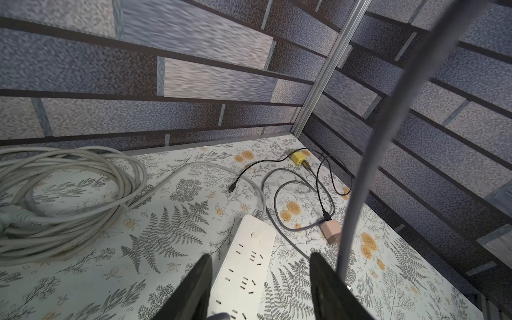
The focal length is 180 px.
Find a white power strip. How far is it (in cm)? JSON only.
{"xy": [237, 289], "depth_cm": 26.5}
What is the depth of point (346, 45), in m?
0.641
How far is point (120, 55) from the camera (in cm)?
32.5
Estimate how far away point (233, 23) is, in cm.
40.9
